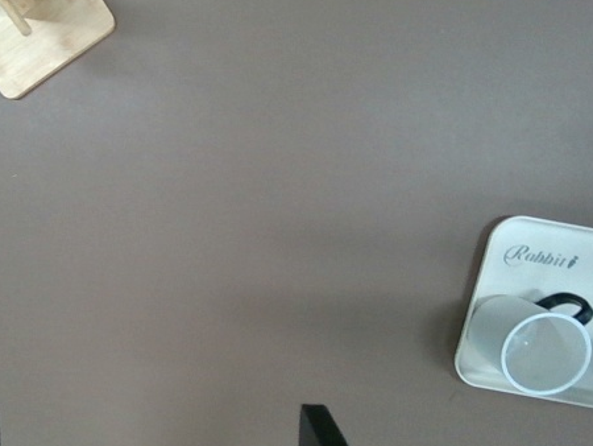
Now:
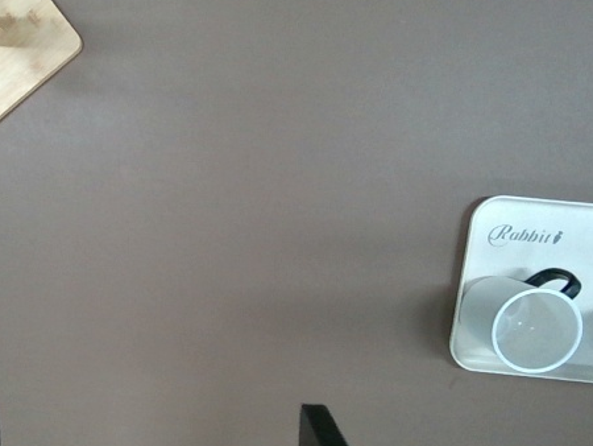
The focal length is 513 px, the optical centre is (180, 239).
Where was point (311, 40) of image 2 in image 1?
[348, 41]
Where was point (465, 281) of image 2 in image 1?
[477, 298]
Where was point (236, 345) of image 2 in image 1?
[243, 341]
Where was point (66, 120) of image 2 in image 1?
[91, 101]
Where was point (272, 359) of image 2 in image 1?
[277, 359]
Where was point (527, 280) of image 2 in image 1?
[539, 302]
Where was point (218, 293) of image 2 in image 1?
[229, 289]
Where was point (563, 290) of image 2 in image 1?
[575, 316]
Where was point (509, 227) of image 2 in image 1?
[526, 248]
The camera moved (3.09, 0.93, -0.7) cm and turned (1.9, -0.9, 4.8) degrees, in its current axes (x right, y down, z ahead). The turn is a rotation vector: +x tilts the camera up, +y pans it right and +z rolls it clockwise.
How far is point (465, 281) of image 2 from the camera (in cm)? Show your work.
Match in image 1: (477, 298)
Lens distortion: small
Without the rotation = (477, 298) rotated by (-1.9, 0.9, -4.8) degrees = (494, 290)
Parallax in x = 494 - 465 = 29 px
Pixels from centre = 494 - 180 = 314 px
Depth = (focal length * move right - pixels from centre * move ahead) / parallax = (513 * 3.09 - 314 * (-0.7)) / 29 = (1585.17 - (-219.8)) / 29 = 1804.97 / 29 = 62.2 cm
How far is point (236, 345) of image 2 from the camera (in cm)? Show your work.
Match in image 1: (243, 341)
Lens distortion: small
Without the rotation = (243, 341) rotated by (-1.9, 0.9, -4.8) degrees = (261, 353)
Parallax in x = 261 - 236 = 25 px
Pixels from centre = 261 - 180 = 81 px
Depth = (focal length * move right - pixels from centre * move ahead) / parallax = (513 * 3.09 - 81 * (-0.7)) / 25 = (1585.17 - (-56.7)) / 25 = 1641.87 / 25 = 65.7 cm
